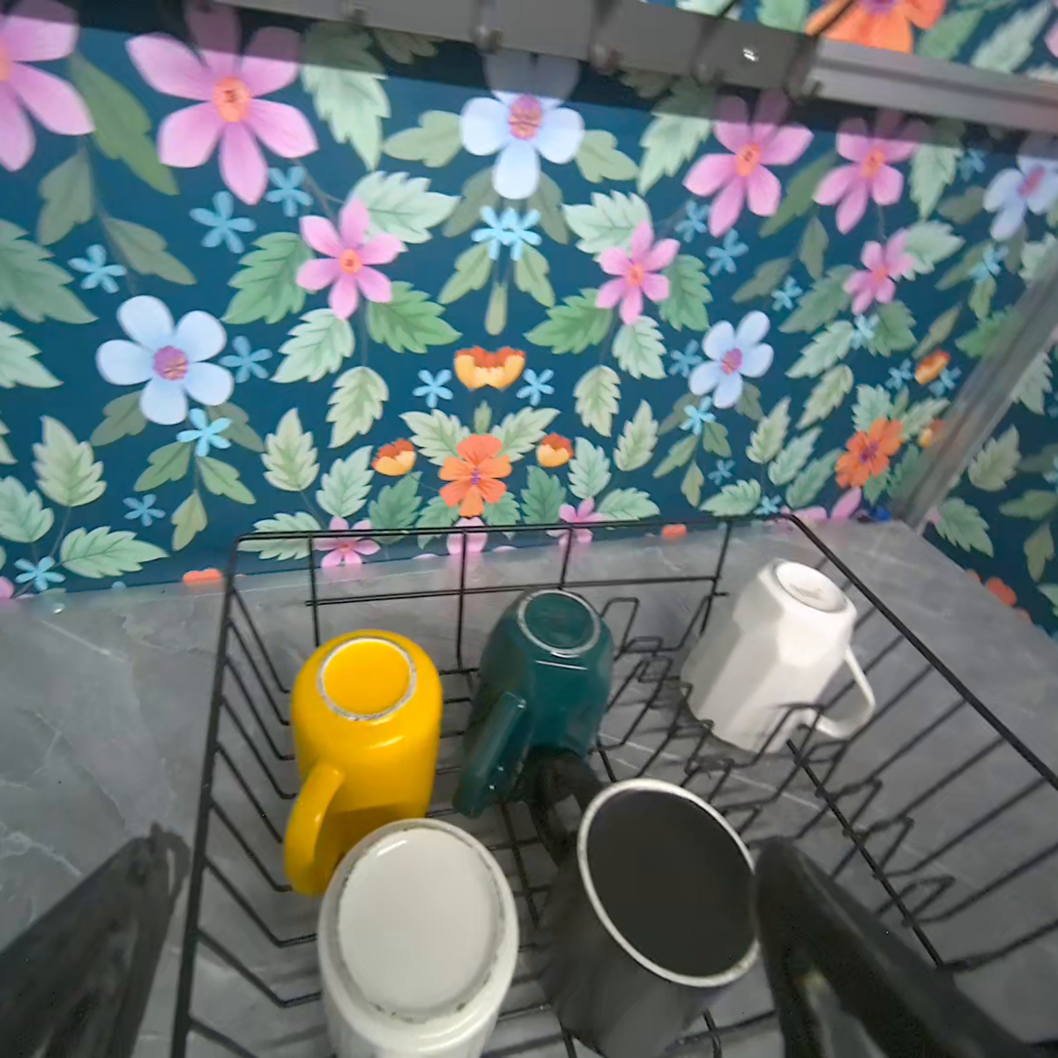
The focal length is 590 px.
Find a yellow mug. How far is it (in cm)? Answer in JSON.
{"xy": [368, 685], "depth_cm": 30.8}
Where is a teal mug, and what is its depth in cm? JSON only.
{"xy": [545, 670], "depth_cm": 31.3}
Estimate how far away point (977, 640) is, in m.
0.58
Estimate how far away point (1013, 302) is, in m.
0.63
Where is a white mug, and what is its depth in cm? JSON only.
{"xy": [763, 663], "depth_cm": 38.2}
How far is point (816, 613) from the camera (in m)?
0.37
